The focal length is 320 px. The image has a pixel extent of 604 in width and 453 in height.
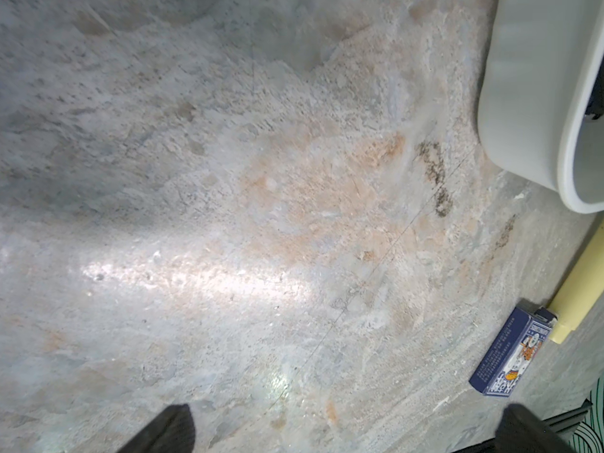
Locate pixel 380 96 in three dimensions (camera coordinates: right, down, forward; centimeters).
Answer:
(4.0, -6.0, 15.8)

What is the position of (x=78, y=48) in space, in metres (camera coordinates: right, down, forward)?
(-0.069, -0.053, 0.114)

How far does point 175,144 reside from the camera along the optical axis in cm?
13.4

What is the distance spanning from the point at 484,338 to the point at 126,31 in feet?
1.108

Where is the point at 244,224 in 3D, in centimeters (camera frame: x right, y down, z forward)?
(-2.6, 0.0, 15.6)

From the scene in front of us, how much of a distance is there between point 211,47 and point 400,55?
87mm

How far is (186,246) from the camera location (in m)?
0.150

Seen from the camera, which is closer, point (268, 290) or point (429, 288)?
point (268, 290)

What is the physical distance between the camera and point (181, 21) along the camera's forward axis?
120 mm

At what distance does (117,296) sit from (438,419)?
319 mm

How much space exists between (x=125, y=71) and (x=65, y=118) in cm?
2.4

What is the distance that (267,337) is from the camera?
7.34 inches

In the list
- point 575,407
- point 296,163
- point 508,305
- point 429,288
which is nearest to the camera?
point 296,163

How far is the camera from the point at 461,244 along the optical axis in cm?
22.6

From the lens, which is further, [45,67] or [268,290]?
[268,290]

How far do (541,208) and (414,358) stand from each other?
0.529 ft

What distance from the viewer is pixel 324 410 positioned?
0.761 ft

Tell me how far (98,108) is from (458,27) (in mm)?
166

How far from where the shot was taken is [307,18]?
0.439 ft

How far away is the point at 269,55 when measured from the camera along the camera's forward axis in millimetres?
134

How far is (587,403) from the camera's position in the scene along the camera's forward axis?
591 mm

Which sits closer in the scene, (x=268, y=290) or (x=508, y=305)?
(x=268, y=290)

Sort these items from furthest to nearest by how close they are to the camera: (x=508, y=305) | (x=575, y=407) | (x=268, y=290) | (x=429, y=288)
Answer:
1. (x=575, y=407)
2. (x=508, y=305)
3. (x=429, y=288)
4. (x=268, y=290)
